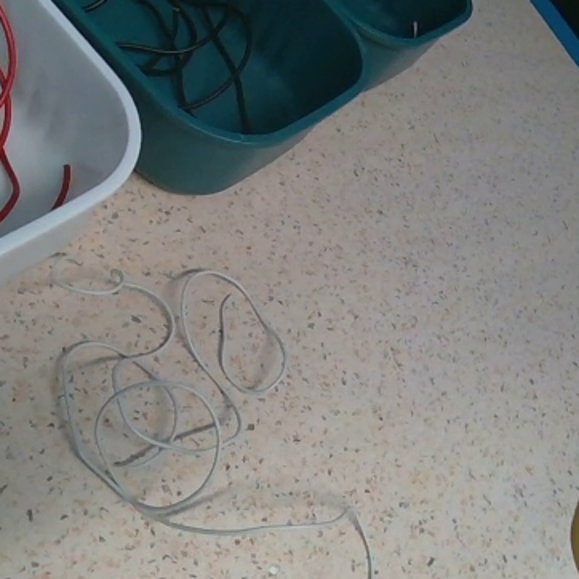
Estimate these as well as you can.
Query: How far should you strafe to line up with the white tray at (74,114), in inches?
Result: Left 3.5 inches
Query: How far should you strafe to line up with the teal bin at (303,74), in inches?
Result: Right 0.9 inches
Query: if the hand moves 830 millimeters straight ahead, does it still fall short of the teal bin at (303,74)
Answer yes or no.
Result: No
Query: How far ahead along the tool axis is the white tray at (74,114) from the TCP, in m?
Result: ~0.227 meters
